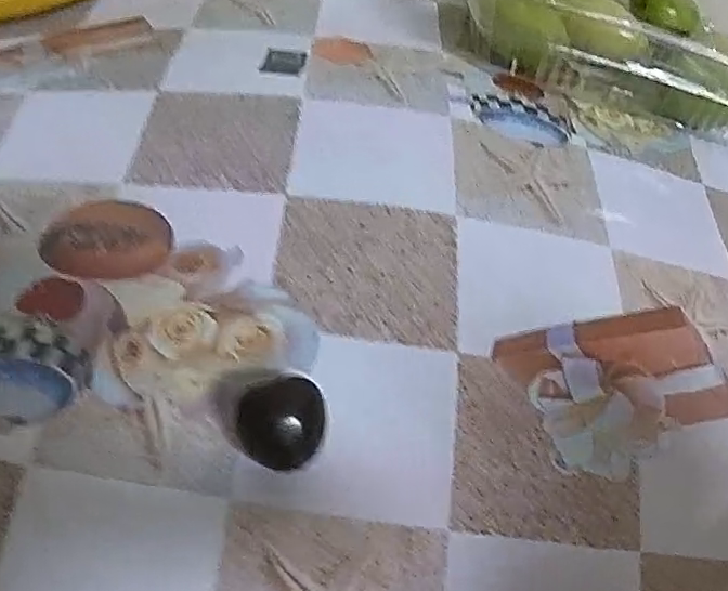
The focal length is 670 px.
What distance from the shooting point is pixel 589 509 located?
0.647 ft

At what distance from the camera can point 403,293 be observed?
0.236m

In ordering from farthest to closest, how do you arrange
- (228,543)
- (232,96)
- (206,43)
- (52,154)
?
(206,43) > (232,96) > (52,154) > (228,543)

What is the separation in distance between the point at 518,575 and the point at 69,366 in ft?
0.521

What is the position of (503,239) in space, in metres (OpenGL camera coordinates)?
(0.055, 0.023, -0.257)

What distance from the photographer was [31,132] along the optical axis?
27.2 centimetres

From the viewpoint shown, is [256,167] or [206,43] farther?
[206,43]

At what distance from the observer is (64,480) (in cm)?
18.3

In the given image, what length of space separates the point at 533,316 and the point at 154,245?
141 mm

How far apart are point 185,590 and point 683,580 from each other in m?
0.159

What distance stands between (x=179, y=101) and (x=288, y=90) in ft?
0.164

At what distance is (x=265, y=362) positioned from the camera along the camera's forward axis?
214 mm

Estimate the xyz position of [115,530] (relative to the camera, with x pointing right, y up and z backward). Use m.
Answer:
(-0.072, -0.068, -0.175)

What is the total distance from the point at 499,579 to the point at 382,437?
5.7cm

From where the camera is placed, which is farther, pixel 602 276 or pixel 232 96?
pixel 232 96

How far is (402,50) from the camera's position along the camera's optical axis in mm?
331

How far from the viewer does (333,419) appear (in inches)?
8.07

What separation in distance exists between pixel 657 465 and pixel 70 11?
377 mm

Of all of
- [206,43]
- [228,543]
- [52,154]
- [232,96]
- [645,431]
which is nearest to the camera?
[228,543]

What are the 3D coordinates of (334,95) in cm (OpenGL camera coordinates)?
(-1.1, 9.2, -29.8)

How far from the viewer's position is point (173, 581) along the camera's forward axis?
0.556 feet

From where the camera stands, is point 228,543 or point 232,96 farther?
point 232,96

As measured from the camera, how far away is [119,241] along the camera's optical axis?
238 mm
